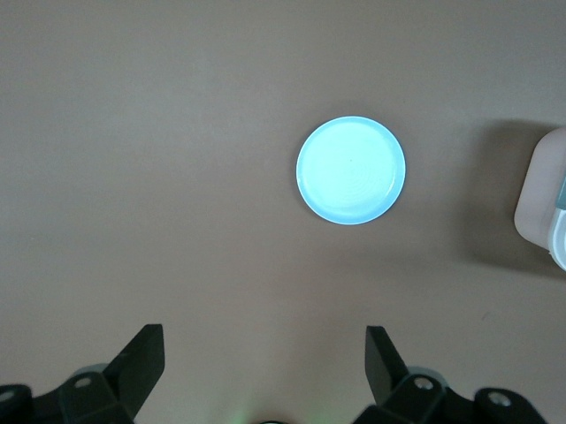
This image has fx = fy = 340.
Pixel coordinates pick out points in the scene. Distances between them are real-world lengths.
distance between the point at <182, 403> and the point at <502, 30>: 91.1 centimeters
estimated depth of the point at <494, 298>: 62.9 centimeters
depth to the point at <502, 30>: 55.2 centimeters
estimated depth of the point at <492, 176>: 59.2 centimeters
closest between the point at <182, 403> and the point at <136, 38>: the point at <136, 38>
